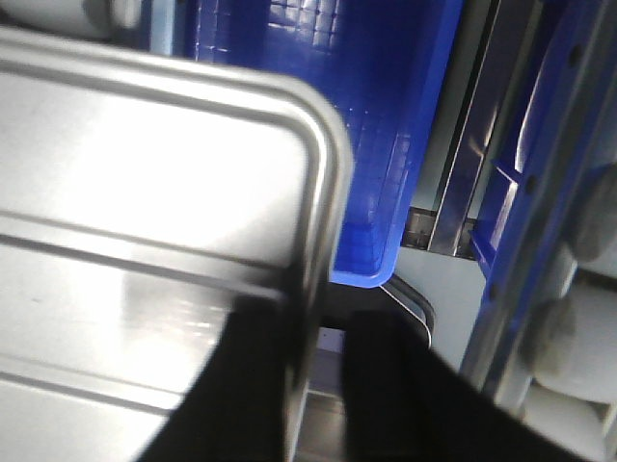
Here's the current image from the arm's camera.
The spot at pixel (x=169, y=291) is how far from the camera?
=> 11.8 cm
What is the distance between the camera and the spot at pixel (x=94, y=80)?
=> 10.2 cm
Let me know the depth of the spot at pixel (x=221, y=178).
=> 10.8 cm
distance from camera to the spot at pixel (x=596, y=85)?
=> 12.5 cm
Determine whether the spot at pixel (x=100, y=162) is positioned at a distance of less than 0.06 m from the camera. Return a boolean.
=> false
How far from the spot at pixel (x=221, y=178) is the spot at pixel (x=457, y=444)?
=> 7.1 cm
